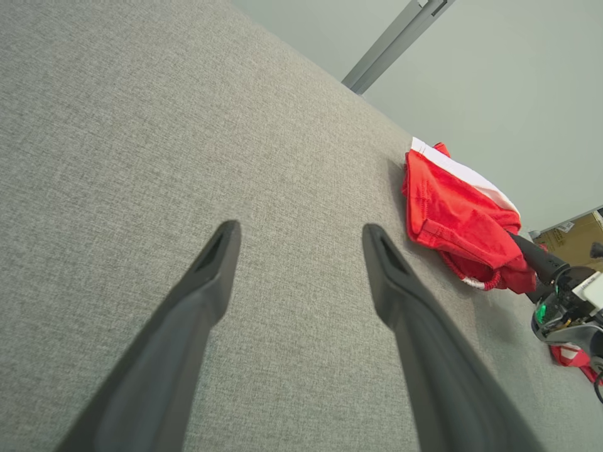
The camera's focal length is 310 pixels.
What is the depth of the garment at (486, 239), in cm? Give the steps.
Physical span ≈ 17.6 cm
Opposite edges: (405, 174), (536, 279)
Span in pixels = sqrt((536 - 405)^2 + (279 - 174)^2) = 168 px
Distance from the camera = focal length * physical span / span in pixels = 310 * 17.6 / 168 = 32.5 cm
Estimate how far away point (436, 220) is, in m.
0.31
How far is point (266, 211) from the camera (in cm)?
22.1
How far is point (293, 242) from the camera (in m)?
0.22
